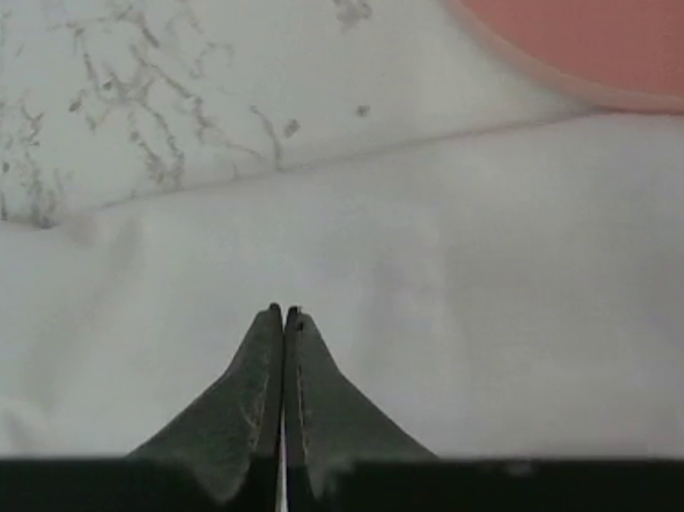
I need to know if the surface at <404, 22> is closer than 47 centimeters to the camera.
Yes
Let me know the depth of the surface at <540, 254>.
Around 24.7 centimeters.
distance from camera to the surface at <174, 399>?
Approximately 25.9 centimeters.
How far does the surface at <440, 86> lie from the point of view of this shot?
Maybe 26.0 centimeters.
